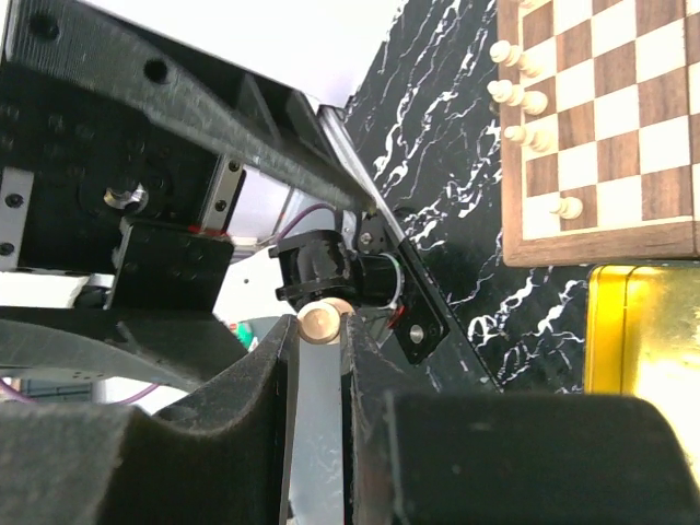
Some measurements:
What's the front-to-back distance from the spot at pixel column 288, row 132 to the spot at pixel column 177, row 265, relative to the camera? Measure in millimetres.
30 mm.
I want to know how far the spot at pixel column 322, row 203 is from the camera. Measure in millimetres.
723 mm.
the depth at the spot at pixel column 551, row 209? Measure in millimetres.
336 mm.
